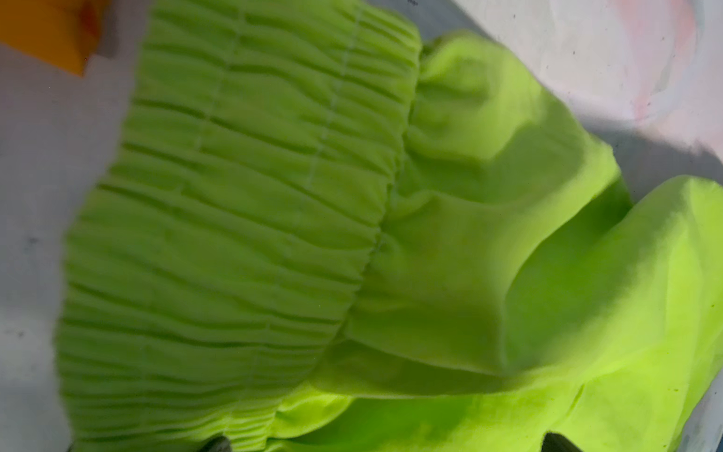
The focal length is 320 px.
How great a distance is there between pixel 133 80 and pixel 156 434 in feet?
0.284

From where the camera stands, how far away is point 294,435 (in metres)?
0.109

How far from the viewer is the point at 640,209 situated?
0.176 metres

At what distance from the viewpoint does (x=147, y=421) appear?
8.5 centimetres

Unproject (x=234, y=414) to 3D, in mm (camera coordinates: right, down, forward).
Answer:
(-38, 54, 94)

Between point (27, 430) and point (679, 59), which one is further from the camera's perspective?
point (679, 59)

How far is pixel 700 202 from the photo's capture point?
19.9 centimetres

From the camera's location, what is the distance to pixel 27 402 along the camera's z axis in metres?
0.087

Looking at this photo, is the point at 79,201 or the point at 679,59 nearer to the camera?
the point at 79,201

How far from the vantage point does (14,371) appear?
85 millimetres

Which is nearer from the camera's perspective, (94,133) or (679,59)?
(94,133)

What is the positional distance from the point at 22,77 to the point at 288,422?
111mm

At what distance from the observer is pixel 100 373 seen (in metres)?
0.083

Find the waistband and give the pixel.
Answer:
(239, 203)

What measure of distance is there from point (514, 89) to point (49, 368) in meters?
0.177

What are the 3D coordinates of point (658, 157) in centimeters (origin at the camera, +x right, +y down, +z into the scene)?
(21.4, -4.6, 21.6)

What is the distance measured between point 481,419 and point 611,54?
0.193 metres

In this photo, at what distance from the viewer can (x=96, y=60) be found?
85 millimetres
